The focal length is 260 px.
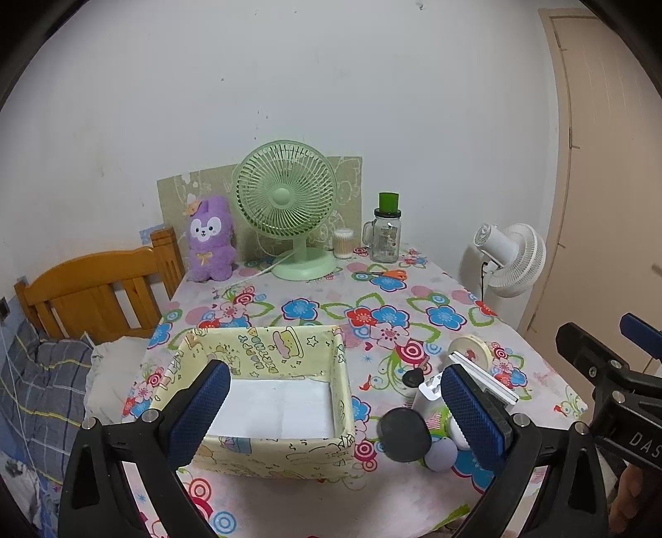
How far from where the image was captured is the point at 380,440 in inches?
10.31

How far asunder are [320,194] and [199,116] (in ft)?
1.422

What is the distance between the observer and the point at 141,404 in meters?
0.279

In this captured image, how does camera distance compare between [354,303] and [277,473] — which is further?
[354,303]

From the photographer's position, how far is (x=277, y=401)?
307 mm

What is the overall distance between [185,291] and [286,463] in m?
0.540

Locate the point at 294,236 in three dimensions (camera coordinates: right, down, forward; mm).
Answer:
(-87, -117, 556)

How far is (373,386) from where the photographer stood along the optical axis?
0.337 metres

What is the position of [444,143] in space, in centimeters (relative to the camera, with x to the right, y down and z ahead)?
(37.0, -48.5, 68.7)

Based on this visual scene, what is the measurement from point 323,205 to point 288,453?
1.479ft

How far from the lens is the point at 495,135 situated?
69.4 centimetres

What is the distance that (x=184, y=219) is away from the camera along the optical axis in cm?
62.4

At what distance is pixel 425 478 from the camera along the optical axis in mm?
211

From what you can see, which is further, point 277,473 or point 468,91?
point 468,91

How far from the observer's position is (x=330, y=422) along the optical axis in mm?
280

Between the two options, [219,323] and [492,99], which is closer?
[219,323]

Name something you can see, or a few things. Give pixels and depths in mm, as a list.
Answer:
- box (265, 397): 311 mm

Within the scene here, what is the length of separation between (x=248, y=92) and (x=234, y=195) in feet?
1.068
